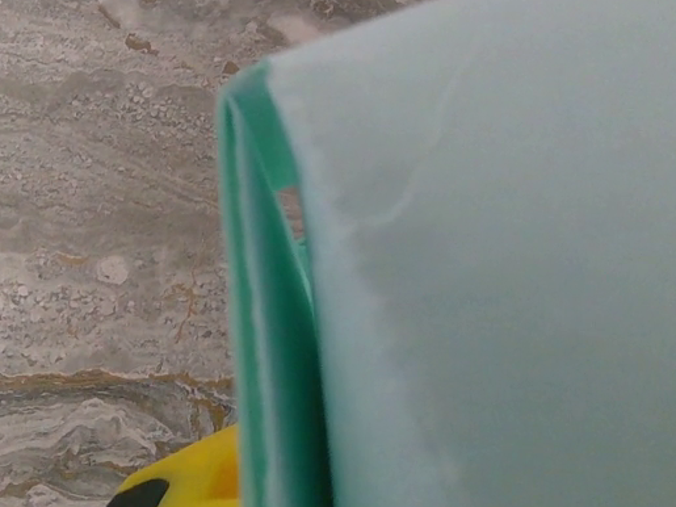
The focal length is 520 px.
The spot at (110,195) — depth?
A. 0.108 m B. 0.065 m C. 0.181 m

C

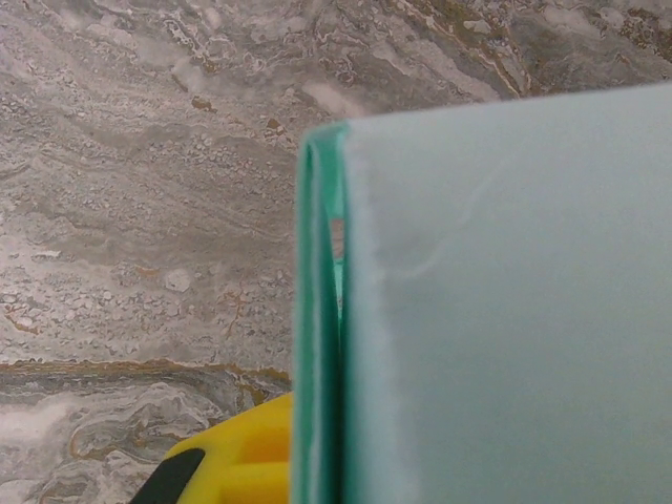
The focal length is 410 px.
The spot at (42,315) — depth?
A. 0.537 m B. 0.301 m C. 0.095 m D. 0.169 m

D

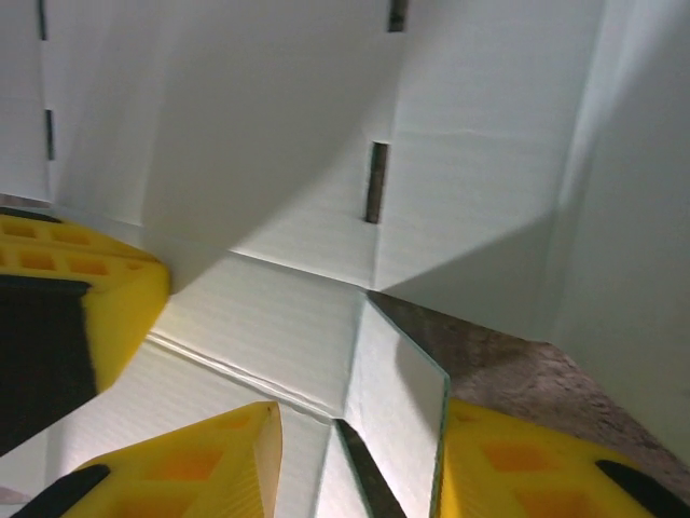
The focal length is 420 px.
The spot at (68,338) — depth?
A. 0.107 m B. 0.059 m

A

